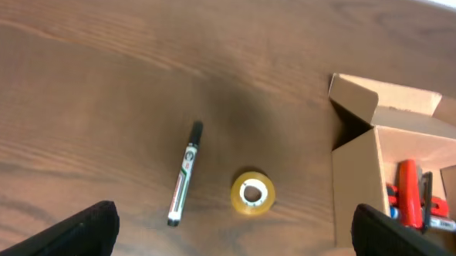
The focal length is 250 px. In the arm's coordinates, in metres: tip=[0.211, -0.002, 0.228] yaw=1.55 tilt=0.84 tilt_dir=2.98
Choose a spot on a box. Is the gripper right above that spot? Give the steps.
Box: pixel (406, 135)
Going straight down, the gripper lands at: (199, 223)
Error right in the picture ~ 0.244 m
Error up in the picture ~ 0.104 m
Picture right, in the arm's axes = (cos(yaw), sin(yaw)) = (cos(1.55), sin(1.55)) = (0.021, 1.000)
Picture up, in the arm's axes = (-sin(yaw), cos(yaw)) = (-1.000, 0.021)
Move = error right * picture right + error up * picture up = 0.244 * (0.021, 1.000) + 0.104 * (-1.000, 0.021) = (-0.099, 0.246) m
New position = tip + move = (0.211, -0.002) + (-0.099, 0.246) = (0.112, 0.244) m
Length of the move = sqrt((-0.099)**2 + 0.246**2) = 0.265 m
Lined up (within 0.02 m)? 0.265 >= 0.02, so no
